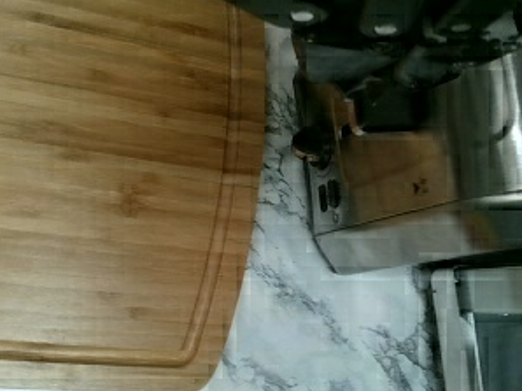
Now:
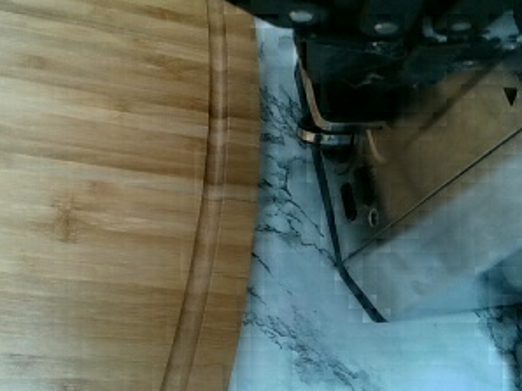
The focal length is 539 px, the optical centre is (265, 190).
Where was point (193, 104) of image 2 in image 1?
[216, 109]
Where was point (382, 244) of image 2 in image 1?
[341, 235]
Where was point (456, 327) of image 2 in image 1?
[389, 273]
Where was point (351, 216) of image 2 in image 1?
[323, 208]
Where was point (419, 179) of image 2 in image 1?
[366, 208]
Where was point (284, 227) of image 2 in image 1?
[277, 200]
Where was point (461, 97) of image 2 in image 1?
[393, 174]
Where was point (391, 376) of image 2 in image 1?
[341, 305]
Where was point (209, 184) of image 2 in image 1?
[225, 173]
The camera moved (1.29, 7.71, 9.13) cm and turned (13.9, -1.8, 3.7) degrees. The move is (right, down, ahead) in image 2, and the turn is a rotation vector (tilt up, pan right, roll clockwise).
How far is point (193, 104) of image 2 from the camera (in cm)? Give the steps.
Match in image 1: (216, 109)
Lens distortion: small
Without the rotation = (216, 109) rotated by (-13.9, 1.8, -3.7) degrees = (232, 243)
Parallax in y = 243 − 104 = 139 px
Pixels from centre = 243 − 190 = 53 px
Depth = (focal length × move down − pixels from centre × move ahead) ÷ parallax = (539 × 7.71 − 53 × 9.13) ÷ 139 = (4155.69 − 483.89) ÷ 139 = 3671.8 ÷ 139 = 26.4 cm
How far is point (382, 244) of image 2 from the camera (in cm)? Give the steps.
Match in image 1: (341, 235)
Lens distortion: small
Without the rotation = (341, 235) rotated by (-13.9, 1.8, -3.7) degrees = (370, 367)
Parallax in y = 367 − 244 = 123 px
Pixels from centre = 367 − 190 = 177 px
Depth = (focal length × move down − pixels from centre × move ahead) ÷ parallax = (539 × 7.71 − 177 × 9.13) ÷ 123 = (4155.69 − 1616.01) ÷ 123 = 2539.68 ÷ 123 = 20.6 cm
